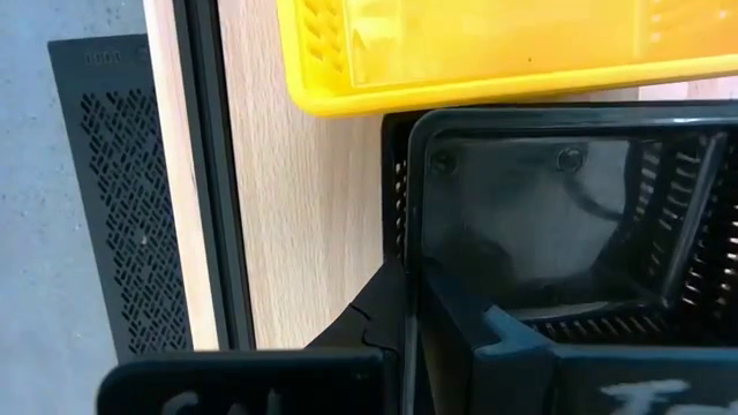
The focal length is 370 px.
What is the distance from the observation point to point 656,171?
0.484 ft

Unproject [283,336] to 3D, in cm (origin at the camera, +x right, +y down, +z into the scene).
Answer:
(-4.8, 6.7, 20.1)

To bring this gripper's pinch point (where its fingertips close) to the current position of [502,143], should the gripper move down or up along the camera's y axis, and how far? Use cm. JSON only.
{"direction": "up", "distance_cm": 4.4}

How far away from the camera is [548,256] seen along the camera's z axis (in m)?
0.153

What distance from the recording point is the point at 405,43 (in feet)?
0.530

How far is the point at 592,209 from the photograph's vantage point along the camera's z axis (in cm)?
15.1

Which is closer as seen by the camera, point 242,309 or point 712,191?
point 712,191

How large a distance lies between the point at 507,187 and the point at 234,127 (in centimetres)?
12.9

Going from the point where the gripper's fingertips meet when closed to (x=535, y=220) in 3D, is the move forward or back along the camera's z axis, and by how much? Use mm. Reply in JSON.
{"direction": "forward", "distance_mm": 39}

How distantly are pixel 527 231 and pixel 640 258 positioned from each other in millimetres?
54

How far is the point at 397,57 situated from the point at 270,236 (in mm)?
105

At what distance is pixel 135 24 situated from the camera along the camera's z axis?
101.7 cm

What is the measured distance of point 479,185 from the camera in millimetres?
141

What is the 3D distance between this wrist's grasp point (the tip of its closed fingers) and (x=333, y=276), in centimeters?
9.1

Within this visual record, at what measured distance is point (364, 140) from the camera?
0.181 metres

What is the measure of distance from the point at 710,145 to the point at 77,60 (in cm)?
62.5

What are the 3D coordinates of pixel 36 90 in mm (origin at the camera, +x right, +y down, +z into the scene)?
(-959, -344, 1054)

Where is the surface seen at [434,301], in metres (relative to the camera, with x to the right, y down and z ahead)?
(0.013, 0.019, 0.080)

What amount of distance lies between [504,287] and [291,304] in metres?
0.108

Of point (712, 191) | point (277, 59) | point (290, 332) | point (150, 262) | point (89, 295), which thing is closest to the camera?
point (712, 191)

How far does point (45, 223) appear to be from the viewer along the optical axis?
3.710 ft

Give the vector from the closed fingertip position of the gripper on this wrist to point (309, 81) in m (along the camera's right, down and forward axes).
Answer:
(-0.029, -0.058, 0.003)

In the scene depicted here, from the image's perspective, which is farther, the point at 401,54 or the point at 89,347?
the point at 89,347

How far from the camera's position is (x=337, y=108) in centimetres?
10.9

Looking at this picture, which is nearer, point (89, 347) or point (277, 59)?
point (277, 59)

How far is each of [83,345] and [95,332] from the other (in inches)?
2.54

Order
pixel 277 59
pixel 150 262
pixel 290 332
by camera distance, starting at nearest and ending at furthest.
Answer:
1. pixel 277 59
2. pixel 290 332
3. pixel 150 262
